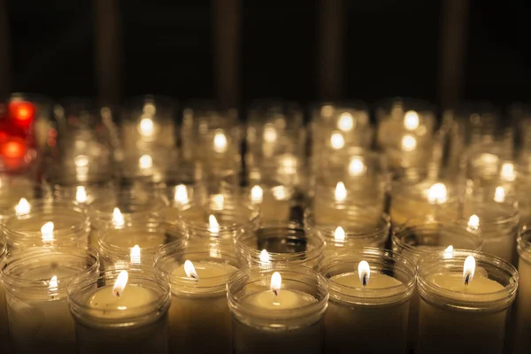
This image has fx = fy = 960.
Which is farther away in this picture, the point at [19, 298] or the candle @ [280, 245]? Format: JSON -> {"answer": "candle @ [280, 245]"}
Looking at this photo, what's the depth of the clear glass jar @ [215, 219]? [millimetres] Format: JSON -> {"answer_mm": 650}
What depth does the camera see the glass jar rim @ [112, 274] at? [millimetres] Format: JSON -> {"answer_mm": 579}
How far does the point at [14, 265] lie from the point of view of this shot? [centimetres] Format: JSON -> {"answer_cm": 58.8}
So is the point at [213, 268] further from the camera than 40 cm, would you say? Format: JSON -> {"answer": true}
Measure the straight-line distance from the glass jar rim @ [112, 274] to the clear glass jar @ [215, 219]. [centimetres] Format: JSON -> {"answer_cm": 9.7}
